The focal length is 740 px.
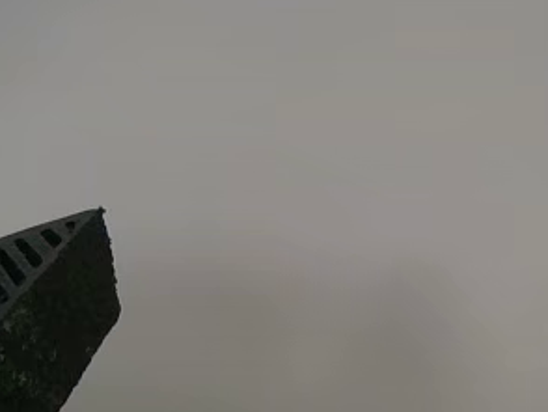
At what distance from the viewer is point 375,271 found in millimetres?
341

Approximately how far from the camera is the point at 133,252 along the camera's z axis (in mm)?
367

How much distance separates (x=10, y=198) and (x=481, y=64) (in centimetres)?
27.1

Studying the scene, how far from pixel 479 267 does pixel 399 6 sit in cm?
21.1

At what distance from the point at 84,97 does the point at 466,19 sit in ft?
0.776

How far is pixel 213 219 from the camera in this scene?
37.4 centimetres

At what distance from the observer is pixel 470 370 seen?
0.302 m

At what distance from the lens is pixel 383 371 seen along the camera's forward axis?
0.307 metres

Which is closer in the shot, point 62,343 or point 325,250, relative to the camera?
point 62,343

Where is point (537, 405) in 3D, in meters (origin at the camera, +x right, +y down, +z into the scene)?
(0.108, 0.083, 0.287)

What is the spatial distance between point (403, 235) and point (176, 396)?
0.421 ft

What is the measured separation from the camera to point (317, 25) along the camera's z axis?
469 mm

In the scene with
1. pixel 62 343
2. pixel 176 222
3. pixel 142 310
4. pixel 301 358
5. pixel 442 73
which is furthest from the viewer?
pixel 442 73

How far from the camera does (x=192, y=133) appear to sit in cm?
41.6

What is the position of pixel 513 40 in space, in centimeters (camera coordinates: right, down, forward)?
(14.8, -10.3, 44.0)

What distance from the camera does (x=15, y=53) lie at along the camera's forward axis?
0.481 m

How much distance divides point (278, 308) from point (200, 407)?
5.6cm

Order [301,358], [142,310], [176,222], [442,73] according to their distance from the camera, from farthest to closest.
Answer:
[442,73]
[176,222]
[142,310]
[301,358]

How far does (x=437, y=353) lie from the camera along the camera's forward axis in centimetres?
30.9

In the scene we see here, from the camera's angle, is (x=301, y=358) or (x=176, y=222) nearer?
(x=301, y=358)

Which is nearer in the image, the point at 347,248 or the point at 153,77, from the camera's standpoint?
the point at 347,248

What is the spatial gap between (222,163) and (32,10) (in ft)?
0.652

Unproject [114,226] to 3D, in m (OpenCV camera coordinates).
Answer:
(-0.077, 0.011, 0.379)
